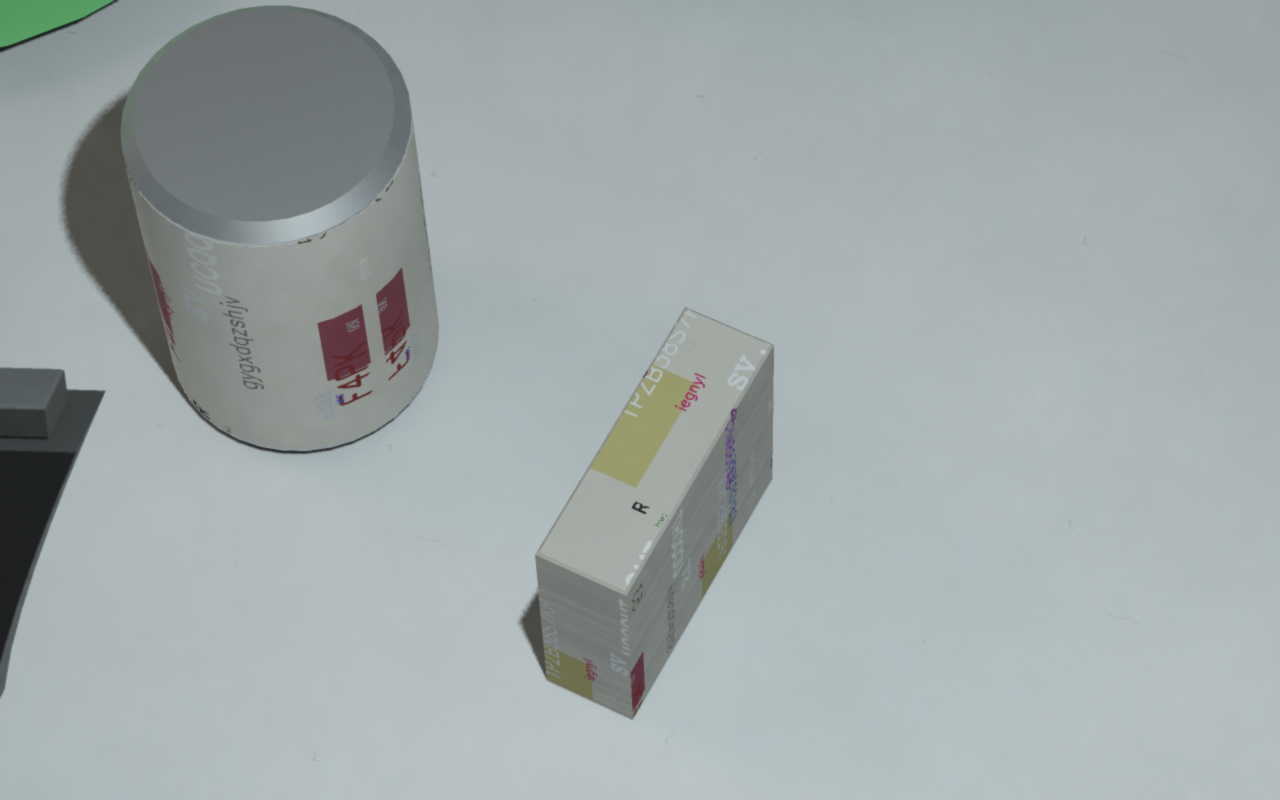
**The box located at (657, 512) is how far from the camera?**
approx. 960 millimeters

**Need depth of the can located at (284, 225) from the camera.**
approx. 959 millimeters

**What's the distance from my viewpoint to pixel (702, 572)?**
approx. 1013 millimeters

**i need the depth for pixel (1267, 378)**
approx. 1057 millimeters

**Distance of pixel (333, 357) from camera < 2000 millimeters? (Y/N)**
Y

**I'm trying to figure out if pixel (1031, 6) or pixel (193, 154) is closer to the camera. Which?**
pixel (193, 154)

